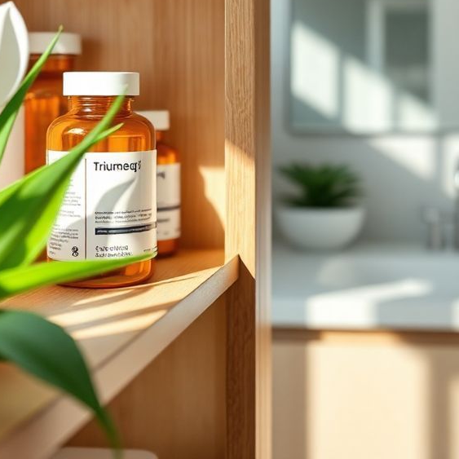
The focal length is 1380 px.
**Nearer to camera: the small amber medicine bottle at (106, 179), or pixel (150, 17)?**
small amber medicine bottle at (106, 179)

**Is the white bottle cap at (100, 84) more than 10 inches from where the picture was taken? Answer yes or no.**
yes

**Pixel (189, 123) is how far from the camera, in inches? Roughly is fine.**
29

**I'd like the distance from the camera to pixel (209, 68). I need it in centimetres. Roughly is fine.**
74

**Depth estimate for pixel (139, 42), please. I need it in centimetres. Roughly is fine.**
75

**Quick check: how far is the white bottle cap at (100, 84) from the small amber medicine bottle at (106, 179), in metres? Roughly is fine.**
0.05

